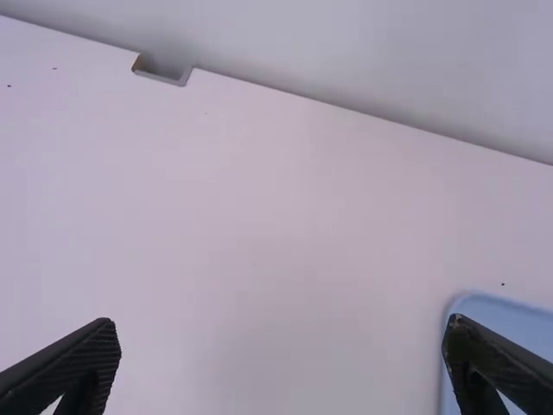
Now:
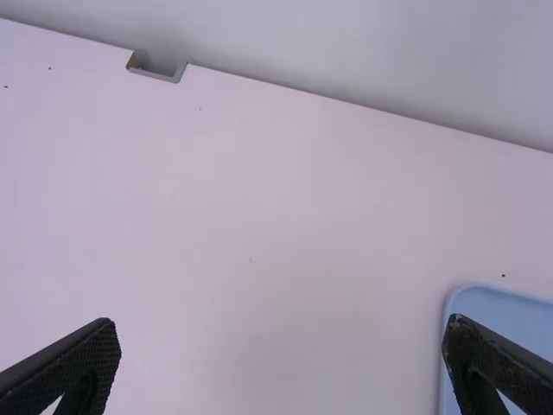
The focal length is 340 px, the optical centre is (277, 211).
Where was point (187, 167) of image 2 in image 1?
[191, 171]
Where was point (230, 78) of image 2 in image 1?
[235, 83]
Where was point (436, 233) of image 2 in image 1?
[438, 242]
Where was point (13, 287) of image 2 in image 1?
[13, 290]
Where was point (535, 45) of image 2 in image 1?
[538, 59]
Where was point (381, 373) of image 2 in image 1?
[384, 381]
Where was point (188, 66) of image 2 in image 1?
[194, 70]
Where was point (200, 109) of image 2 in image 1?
[204, 113]
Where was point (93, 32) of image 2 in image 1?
[97, 33]
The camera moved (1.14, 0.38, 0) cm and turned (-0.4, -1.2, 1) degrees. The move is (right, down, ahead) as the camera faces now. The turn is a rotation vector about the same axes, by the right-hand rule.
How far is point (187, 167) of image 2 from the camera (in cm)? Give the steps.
Match in image 1: (191, 171)
Lens distortion: small
With the camera's turn undone = (191, 171) rotated by (0.4, 1.2, -1) degrees = (198, 170)
Shift in x = 198 - 187 = 11 px
Pixels from centre = 198 - 277 = -79 px
Depth = (focal length * move right - pixels from centre * move ahead) / shift = (340 * 1.14 - (-79) * 0) / 11 = (387.6 - 0) / 11 = 387.6 / 11 = 35.2 cm
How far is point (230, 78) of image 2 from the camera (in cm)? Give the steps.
Match in image 1: (235, 83)
Lens distortion: small
With the camera's turn undone = (235, 83) rotated by (0.4, 1.2, -1) degrees = (240, 81)
Shift in x = 240 - 230 = 10 px
Pixels from centre = 240 - 277 = -37 px
Depth = (focal length * move right - pixels from centre * move ahead) / shift = (340 * 1.14 - (-37) * 0) / 10 = (387.6 - 0) / 10 = 387.6 / 10 = 38.8 cm
